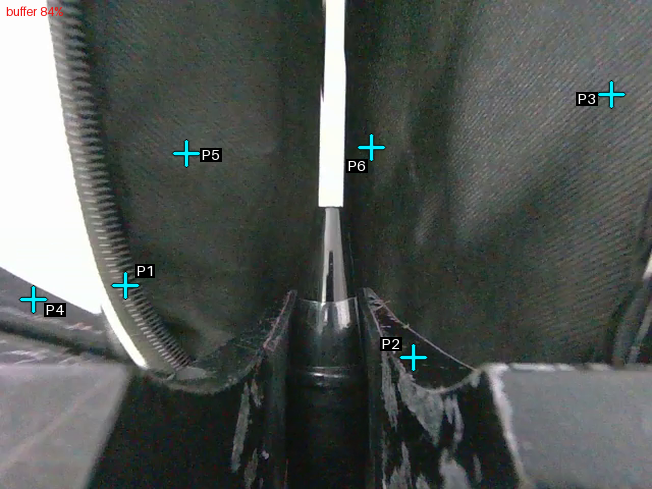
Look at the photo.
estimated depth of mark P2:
0.085 metres
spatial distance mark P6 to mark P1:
0.103 metres
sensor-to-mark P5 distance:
0.107 metres
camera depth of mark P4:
0.114 metres
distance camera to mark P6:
0.159 metres
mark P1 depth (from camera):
0.099 metres
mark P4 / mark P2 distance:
0.108 metres
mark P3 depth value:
0.104 metres
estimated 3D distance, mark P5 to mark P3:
0.114 metres
